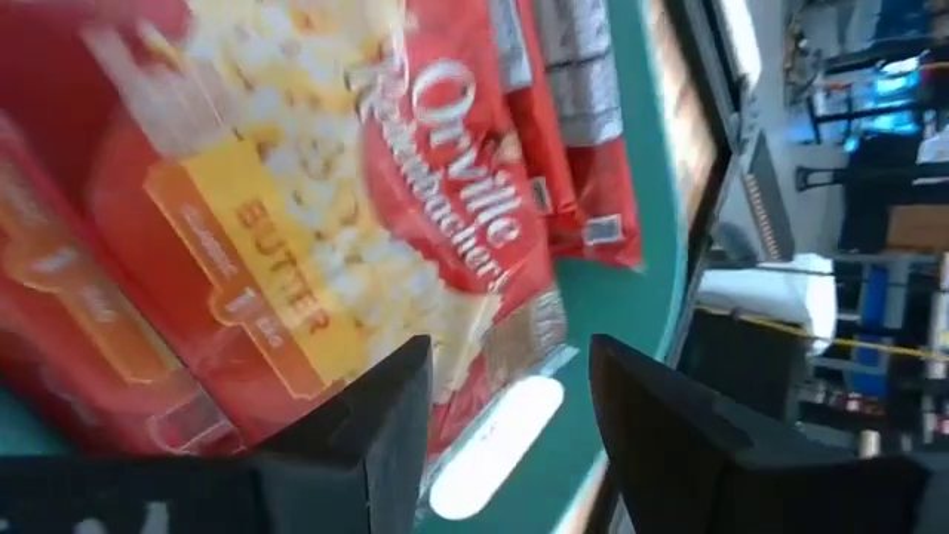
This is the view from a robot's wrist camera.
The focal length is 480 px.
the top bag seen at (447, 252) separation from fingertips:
3.8 cm
